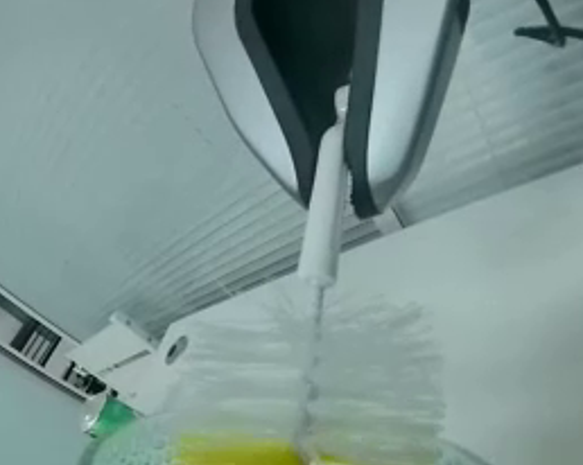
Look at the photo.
How far is the surface at (x=184, y=301) beyond the surface at (x=502, y=461) as seen from the camera, in m?
Answer: 0.594
At what distance from the camera does the surface at (x=416, y=192) appear, in m?
Answer: 0.487
Estimate depth: the surface at (x=425, y=249). Report lengths in m.
Answer: 0.391
What's the 3D distance the surface at (x=349, y=290) to the surface at (x=50, y=253), in m?
Answer: 0.747
What's the z-distance of the surface at (x=50, y=253) from the camera, in m?
Answer: 0.753
I need to know: is the surface at (x=10, y=138) over 0.3 meters from the camera?
Answer: Yes
